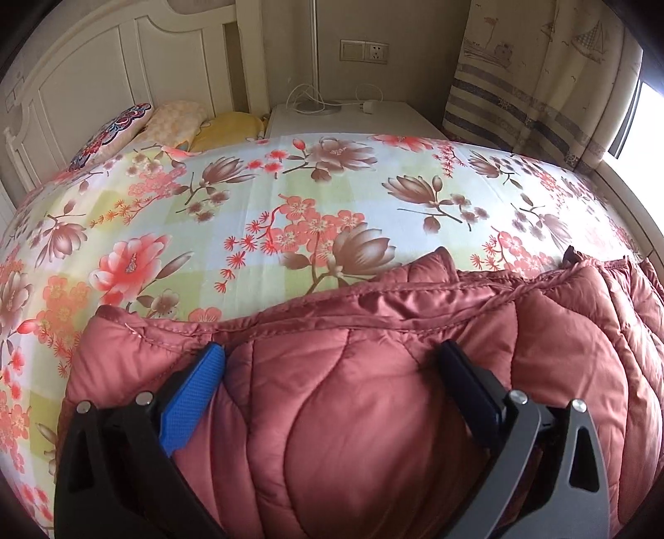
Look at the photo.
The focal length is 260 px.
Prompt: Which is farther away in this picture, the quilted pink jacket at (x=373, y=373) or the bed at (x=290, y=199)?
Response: The bed

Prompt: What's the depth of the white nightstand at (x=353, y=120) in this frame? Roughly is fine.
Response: 69 cm

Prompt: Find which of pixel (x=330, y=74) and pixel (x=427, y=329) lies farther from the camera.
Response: Pixel (x=330, y=74)

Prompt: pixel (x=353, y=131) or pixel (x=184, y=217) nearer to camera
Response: Pixel (x=184, y=217)

